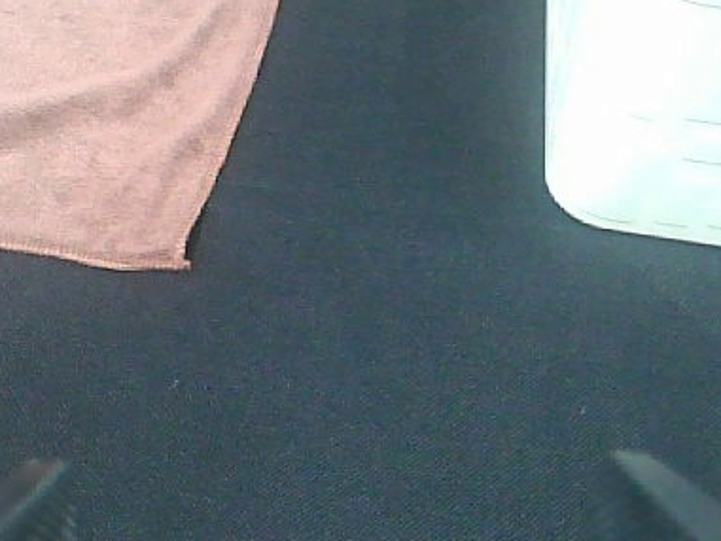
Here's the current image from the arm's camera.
(1) For this image, determine the depth of the point at (x=169, y=220). Roughly is fine. Reply in plain English.
Solution: The point at (x=169, y=220) appears at a camera distance of 0.44 metres.
(2) For this image, determine the depth of the point at (x=105, y=210). Roughly is fine. Reply in plain English.
Solution: The point at (x=105, y=210) appears at a camera distance of 0.44 metres.
(3) For this image, determine the depth of the point at (x=659, y=63). Roughly is fine. Reply in plain English.
Solution: The point at (x=659, y=63) appears at a camera distance of 0.39 metres.
